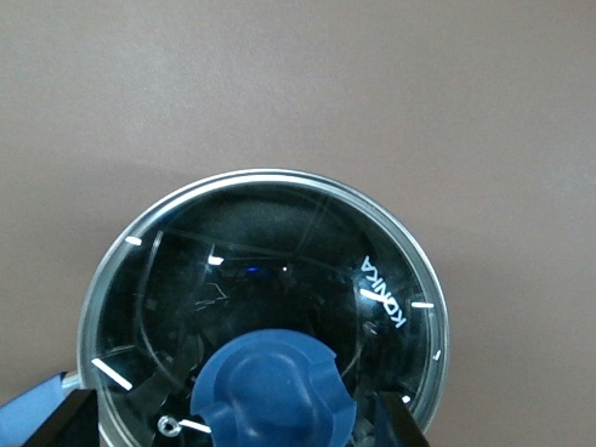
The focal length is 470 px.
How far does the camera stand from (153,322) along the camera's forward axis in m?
0.217

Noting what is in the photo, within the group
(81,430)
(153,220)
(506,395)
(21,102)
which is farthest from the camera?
(506,395)

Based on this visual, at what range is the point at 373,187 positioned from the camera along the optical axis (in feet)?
0.995

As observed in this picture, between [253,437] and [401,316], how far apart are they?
3.54 inches

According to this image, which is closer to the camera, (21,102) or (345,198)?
(345,198)

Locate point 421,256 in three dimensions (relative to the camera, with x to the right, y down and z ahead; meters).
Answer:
(0.056, 0.015, 0.219)

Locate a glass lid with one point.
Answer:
(240, 254)

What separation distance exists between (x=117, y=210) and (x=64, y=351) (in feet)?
0.320

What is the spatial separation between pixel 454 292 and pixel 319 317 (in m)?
0.138

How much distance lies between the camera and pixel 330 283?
22.0 centimetres

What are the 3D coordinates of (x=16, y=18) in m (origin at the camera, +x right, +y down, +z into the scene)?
(-0.165, -0.120, 0.263)

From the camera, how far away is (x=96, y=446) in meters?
0.146

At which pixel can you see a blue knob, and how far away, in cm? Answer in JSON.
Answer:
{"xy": [271, 406], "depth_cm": 17.3}

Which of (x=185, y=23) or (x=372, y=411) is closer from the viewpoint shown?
(x=372, y=411)

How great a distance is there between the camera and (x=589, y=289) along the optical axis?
13.09 inches

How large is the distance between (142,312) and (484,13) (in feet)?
0.881

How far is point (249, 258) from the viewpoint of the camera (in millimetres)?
218

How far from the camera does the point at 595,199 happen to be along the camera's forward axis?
324mm

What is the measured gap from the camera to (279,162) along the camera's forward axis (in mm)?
294
